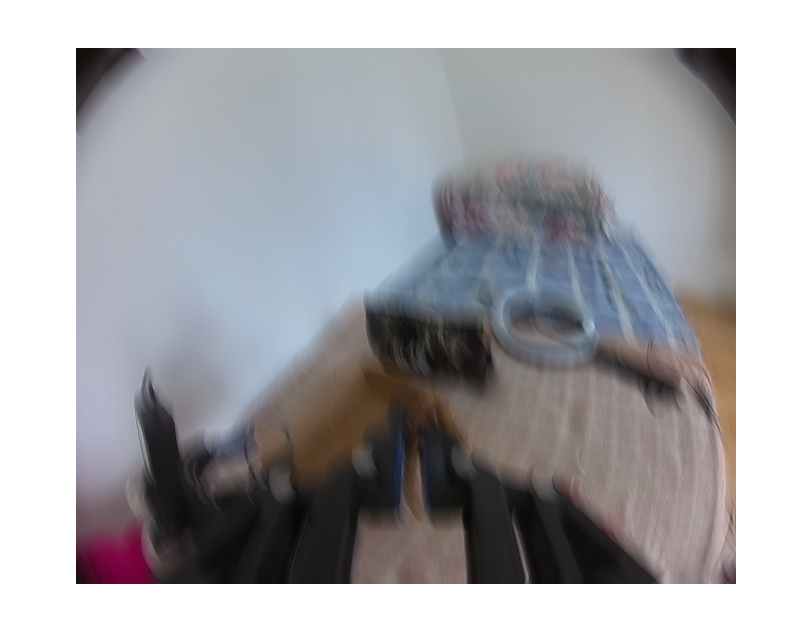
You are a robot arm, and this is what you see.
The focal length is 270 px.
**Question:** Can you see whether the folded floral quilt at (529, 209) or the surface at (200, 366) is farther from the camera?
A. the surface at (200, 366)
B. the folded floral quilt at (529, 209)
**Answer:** B. the folded floral quilt at (529, 209)

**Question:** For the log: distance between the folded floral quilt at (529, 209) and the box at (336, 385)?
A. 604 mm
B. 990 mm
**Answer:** B. 990 mm

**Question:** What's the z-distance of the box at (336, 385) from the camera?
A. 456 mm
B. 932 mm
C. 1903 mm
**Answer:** A. 456 mm

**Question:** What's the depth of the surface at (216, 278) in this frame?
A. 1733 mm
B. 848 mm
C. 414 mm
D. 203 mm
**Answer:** C. 414 mm

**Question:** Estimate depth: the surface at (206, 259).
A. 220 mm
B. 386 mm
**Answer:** B. 386 mm

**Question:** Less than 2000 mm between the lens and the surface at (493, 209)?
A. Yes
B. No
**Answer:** A. Yes

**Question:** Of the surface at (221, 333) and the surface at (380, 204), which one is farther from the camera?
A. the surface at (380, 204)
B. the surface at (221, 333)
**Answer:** A. the surface at (380, 204)

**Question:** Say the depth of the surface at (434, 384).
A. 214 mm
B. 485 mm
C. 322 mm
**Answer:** B. 485 mm

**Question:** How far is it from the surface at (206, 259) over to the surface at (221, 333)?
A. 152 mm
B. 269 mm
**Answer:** A. 152 mm

